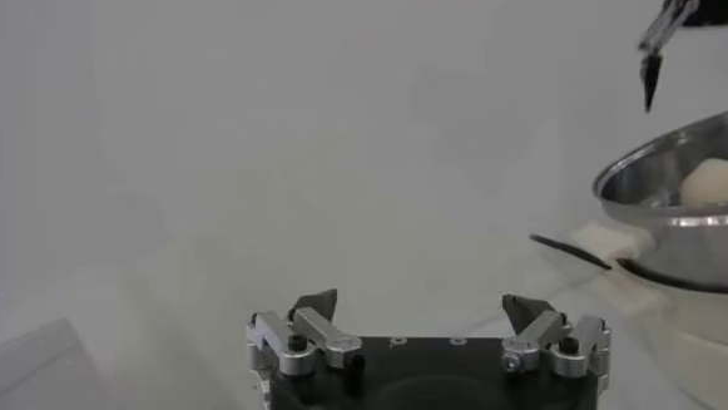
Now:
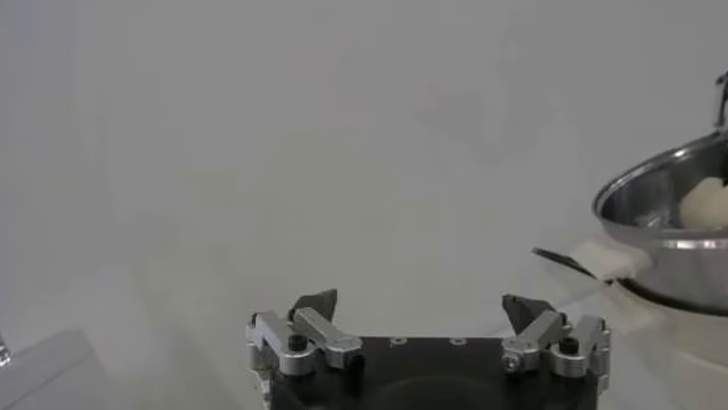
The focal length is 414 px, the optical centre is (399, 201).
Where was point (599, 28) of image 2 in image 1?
[598, 11]
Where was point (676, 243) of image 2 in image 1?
[679, 221]
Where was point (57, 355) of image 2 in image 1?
[49, 344]
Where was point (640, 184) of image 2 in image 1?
[641, 167]
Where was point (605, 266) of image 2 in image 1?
[608, 247]
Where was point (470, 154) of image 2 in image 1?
[468, 140]
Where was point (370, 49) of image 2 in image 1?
[366, 33]
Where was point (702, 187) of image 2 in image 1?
[703, 168]
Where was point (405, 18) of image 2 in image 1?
[402, 1]
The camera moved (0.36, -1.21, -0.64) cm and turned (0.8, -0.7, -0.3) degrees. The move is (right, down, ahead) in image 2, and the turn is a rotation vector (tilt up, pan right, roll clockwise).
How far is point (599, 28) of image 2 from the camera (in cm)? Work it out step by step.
In image 1: (598, 11)
Lens distortion: small
With the camera's turn undone = (598, 11) rotated by (-0.8, 0.7, 0.3) degrees = (604, 18)
Shift in y = 18 - 28 = -10 px
Pixels from centre = 18 - 201 = -183 px
Depth = (focal length * move down - pixels from centre * move ahead) / shift = (414 * (-1.21) - (-183) * (-0.64)) / (-10) = (-500.94 - 117.12) / (-10) = -618.06 / (-10) = 61.8 cm
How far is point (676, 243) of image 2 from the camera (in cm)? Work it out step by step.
In image 1: (679, 221)
Lens distortion: small
With the camera's turn undone = (679, 221) rotated by (-0.8, 0.7, 0.3) degrees = (687, 228)
Shift in y = 228 - 243 = -15 px
Pixels from centre = 228 - 201 = 27 px
Depth = (focal length * move down - pixels from centre * move ahead) / shift = (414 * (-1.21) - 27 * (-0.64)) / (-15) = (-500.94 - (-17.28)) / (-15) = -483.66 / (-15) = 32.2 cm
